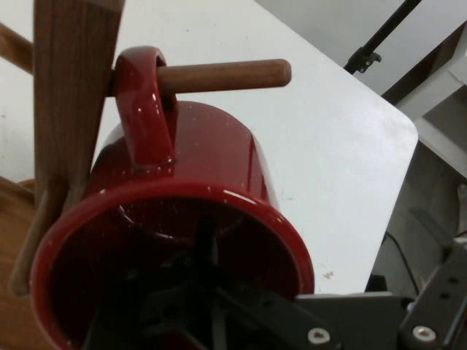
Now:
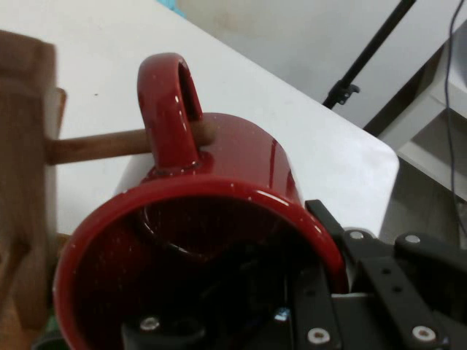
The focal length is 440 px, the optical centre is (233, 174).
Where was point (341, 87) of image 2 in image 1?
[363, 54]
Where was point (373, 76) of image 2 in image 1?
[392, 48]
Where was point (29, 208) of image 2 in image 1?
[77, 144]
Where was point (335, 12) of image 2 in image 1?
out of view
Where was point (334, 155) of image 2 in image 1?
[354, 124]
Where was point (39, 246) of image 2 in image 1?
[77, 186]
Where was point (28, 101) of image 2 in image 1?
[103, 18]
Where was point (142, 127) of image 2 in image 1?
hidden
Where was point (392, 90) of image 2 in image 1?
[411, 64]
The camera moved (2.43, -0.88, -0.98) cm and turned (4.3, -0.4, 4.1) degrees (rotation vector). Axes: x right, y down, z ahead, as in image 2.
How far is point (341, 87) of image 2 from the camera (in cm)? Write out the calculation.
Match in image 1: (363, 54)
Lens distortion: small
With the camera's turn undone = (363, 54) rotated by (-4.3, 0.4, -4.1) degrees = (356, 80)
Disparity in x = 356 − 341 = 15 px
Pixels from centre = 356 − 233 = 123 px
Depth = (focal length × move right − pixels from centre × move ahead) ÷ disparity = (440 × 2.43 − 123 × (-0.98)) ÷ 15 = (1069.2 − (-120.54)) ÷ 15 = 1189.74 ÷ 15 = 79.3 cm
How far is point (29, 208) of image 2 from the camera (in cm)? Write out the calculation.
Match in image 1: (77, 144)
Lens distortion: small
With the camera's turn undone = (77, 144) rotated by (-4.3, 0.4, -4.1) degrees = (80, 188)
Disparity in x = 80 − 29 = 51 px
Pixels from centre = 80 − 233 = -153 px
Depth = (focal length × move right − pixels from centre × move ahead) ÷ disparity = (440 × 2.43 − (-153) × (-0.98)) ÷ 51 = (1069.2 − 149.94) ÷ 51 = 919.26 ÷ 51 = 18.0 cm
